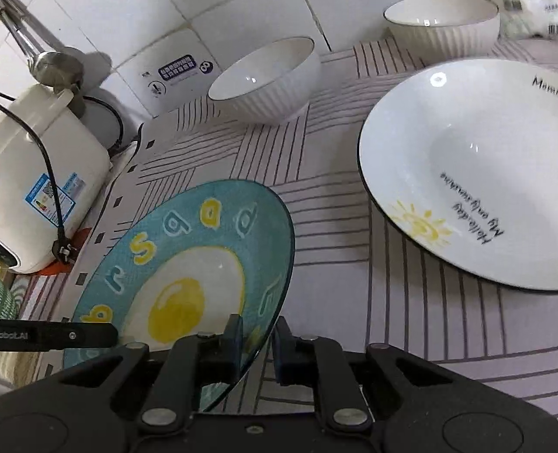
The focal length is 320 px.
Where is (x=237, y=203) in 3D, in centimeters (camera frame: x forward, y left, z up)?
(21.2, 2.7, 1.6)

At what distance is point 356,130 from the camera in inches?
10.31

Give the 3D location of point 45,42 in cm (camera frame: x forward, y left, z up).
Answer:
(35.5, 36.4, 30.8)

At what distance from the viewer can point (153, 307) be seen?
207mm

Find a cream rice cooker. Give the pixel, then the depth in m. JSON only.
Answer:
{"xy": [24, 180], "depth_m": 0.314}

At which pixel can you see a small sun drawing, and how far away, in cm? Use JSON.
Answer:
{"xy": [425, 226], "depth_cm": 16.2}

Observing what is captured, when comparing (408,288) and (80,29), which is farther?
(80,29)

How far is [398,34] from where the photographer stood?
250 mm

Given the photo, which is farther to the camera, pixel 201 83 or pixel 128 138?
pixel 128 138

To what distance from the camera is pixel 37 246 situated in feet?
1.120

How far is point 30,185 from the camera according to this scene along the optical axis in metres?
0.320

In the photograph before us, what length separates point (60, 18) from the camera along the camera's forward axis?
1.099 feet

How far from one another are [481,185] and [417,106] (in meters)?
0.078

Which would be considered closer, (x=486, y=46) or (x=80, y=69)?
(x=486, y=46)

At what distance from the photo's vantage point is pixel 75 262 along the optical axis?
0.359 m

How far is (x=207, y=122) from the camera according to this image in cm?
39.9

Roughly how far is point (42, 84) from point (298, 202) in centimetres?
43.0

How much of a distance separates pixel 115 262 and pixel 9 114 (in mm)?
279

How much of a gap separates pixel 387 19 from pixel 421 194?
7.42 inches
